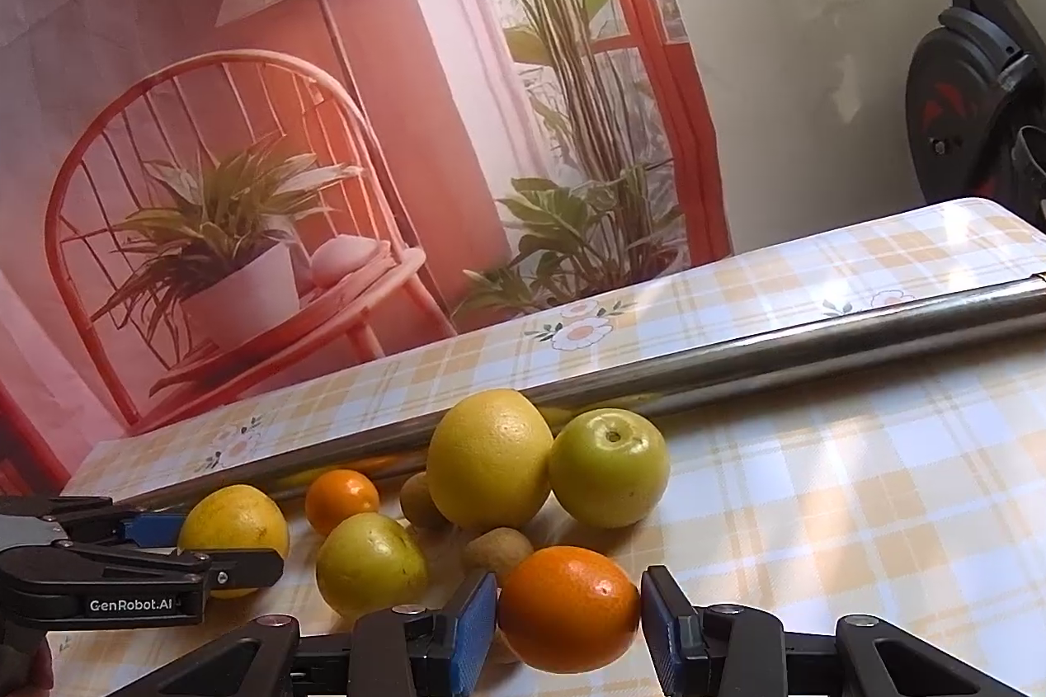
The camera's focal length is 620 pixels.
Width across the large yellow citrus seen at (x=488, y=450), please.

50 millimeters

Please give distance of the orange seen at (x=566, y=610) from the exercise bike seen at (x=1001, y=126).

1006 millimeters

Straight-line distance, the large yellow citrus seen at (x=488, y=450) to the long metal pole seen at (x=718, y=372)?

108 millimeters

